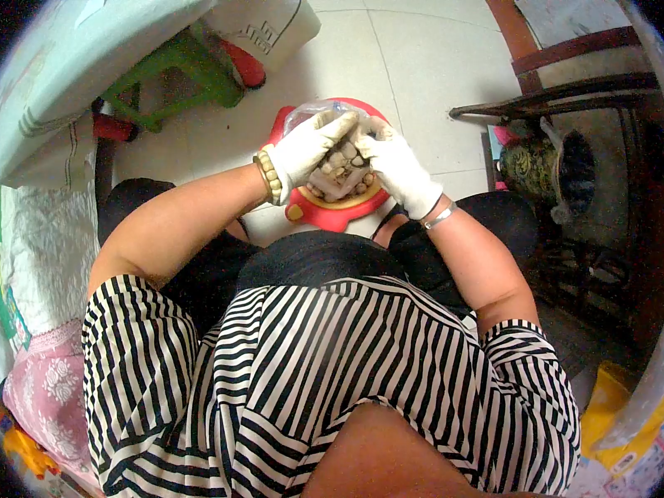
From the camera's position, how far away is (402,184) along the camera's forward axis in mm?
304

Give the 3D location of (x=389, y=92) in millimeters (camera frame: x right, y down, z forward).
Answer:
(165, -461, 633)

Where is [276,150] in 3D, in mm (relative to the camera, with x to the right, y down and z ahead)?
(-69, -122, 293)

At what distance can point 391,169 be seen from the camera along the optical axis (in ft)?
0.991

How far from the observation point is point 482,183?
0.719 metres

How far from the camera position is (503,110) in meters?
0.538

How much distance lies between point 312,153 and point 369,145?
0.077m

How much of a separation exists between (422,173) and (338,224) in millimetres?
322

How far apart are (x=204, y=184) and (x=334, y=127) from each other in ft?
0.537

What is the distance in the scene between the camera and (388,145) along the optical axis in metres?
0.306

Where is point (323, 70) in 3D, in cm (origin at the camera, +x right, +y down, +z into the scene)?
(-2.9, -50.7, 59.3)

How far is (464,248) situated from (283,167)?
249 mm

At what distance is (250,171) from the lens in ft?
0.905

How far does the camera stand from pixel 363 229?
70.4cm

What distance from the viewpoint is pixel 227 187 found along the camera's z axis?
0.845 feet

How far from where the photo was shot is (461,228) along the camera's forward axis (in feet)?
0.996
